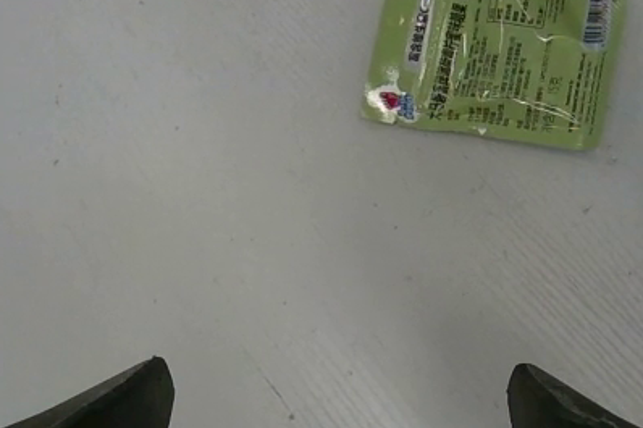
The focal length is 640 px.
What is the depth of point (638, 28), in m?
0.263
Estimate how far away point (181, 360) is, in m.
0.307
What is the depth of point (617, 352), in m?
0.259
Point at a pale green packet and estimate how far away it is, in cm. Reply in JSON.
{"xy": [500, 36], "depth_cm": 26.5}
